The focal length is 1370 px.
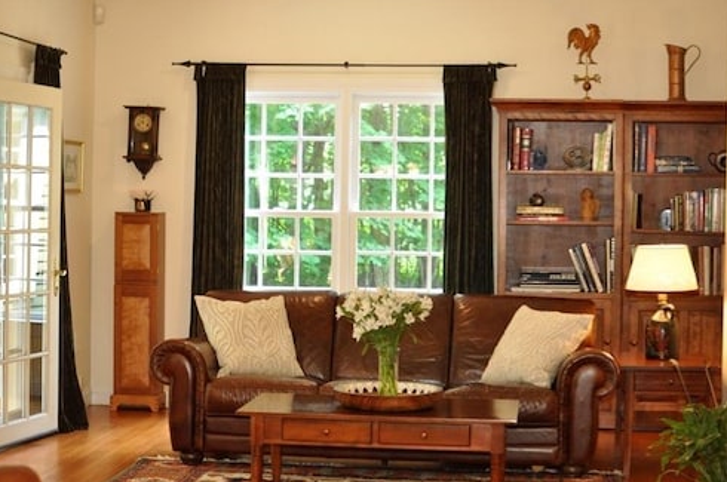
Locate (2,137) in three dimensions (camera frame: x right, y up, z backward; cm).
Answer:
(-199, 57, -759)

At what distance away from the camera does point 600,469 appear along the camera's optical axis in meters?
7.15

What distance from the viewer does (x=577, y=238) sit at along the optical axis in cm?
898

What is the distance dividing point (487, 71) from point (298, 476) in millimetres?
3223

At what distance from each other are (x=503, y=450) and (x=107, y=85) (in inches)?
175

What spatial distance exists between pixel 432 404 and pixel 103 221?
378 cm

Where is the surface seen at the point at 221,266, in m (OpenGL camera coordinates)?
(-0.93, -0.17, -9.02)

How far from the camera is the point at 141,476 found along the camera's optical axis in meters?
6.79

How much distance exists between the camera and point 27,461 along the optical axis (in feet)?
23.7

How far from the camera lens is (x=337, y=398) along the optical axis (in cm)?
628

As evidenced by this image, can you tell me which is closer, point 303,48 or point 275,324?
point 275,324

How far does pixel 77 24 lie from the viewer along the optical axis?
29.2 feet

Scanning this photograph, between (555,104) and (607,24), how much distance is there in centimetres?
71

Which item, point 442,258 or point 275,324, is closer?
point 275,324

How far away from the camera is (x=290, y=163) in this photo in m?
9.22

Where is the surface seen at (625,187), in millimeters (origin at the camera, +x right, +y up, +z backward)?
(1664, 339, -8662)

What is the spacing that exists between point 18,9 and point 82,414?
2435 millimetres

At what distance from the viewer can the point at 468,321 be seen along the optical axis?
7.59 metres

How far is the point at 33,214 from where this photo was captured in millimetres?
7920

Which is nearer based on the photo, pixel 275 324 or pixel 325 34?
pixel 275 324

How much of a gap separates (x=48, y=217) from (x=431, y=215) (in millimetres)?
2527
